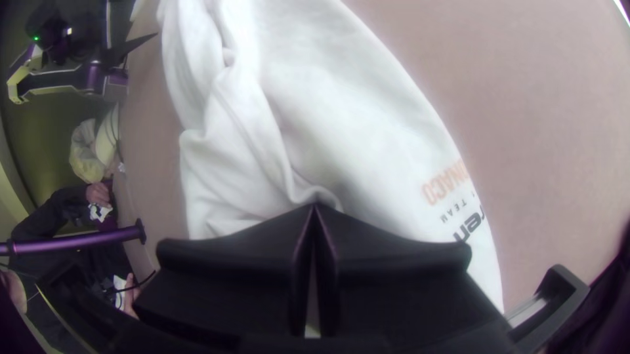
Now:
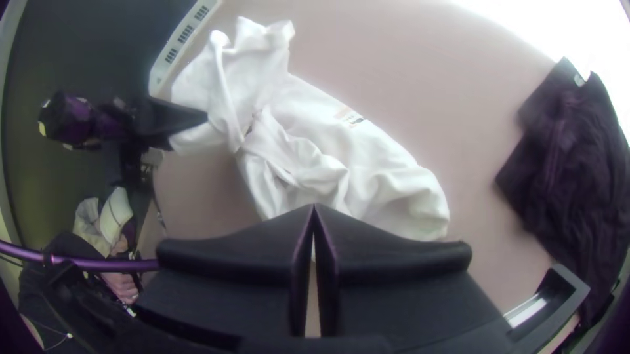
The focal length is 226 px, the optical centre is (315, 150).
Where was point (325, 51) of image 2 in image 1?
out of view
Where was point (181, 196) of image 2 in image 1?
[136, 151]
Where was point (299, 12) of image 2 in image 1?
out of view
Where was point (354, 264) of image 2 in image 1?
on the gripper
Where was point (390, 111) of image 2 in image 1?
[478, 130]
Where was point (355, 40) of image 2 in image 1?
out of view
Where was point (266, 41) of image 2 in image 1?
out of view
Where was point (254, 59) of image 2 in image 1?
out of view
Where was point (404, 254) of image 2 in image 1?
on the gripper
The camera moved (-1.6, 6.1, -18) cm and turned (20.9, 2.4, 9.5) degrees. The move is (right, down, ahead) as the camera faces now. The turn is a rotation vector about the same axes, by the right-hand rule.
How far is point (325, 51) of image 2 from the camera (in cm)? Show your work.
In image 1: out of view, so can't triangulate
Depth ≈ 34.7 cm
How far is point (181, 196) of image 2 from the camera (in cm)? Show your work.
In image 1: (136, 151)
Lens distortion: too large to triangulate
Depth ≈ 45.3 cm
